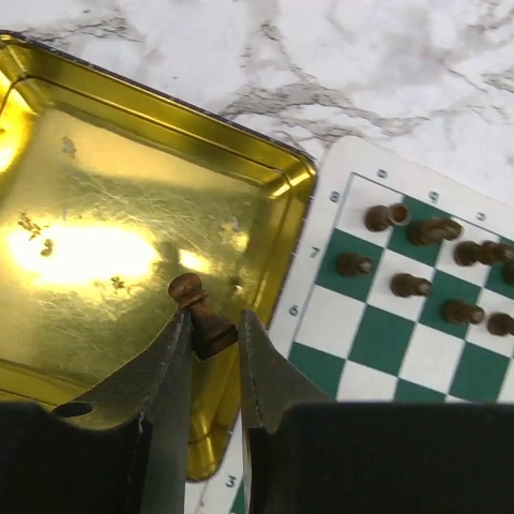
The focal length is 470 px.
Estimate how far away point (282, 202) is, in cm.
27.7
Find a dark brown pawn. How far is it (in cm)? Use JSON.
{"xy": [383, 216], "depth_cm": 27.0}
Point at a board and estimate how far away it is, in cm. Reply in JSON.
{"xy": [372, 343], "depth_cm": 29.2}
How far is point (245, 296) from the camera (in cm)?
27.6
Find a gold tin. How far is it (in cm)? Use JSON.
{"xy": [96, 192], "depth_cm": 26.2}
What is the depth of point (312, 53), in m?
0.289
